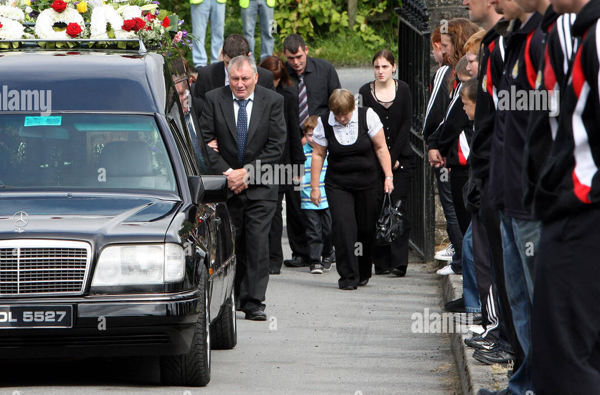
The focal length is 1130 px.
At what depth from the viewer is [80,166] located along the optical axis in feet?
22.6

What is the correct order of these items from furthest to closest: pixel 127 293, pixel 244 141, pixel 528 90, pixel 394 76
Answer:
pixel 394 76 > pixel 244 141 > pixel 127 293 > pixel 528 90

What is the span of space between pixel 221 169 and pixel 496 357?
3483 millimetres

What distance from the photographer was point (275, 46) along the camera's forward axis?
22772mm

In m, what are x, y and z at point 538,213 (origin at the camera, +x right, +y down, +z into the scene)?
(0.88, 0.06, 4.20)

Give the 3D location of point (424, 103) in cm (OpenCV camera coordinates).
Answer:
(135, -102, 1223)

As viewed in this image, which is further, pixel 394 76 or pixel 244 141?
pixel 394 76

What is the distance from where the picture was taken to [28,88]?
23.2 feet

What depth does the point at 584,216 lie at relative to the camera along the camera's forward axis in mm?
3985

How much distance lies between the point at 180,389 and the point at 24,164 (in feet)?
5.55

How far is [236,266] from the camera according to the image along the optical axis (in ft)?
32.2

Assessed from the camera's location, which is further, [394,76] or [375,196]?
[394,76]

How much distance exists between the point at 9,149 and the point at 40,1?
112 inches

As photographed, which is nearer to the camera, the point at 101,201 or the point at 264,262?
the point at 101,201

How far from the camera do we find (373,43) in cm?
2297

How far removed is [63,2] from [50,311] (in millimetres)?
3656

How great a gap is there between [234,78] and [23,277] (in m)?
3.86

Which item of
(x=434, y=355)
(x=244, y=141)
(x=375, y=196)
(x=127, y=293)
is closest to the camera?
(x=127, y=293)

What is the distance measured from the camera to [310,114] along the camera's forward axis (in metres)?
12.4

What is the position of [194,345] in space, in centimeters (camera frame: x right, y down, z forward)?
(-60, 85, 643)

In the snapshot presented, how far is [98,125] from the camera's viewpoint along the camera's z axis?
7.00m

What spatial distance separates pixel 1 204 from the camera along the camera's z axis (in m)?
6.41

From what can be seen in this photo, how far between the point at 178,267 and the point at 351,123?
5.22 meters
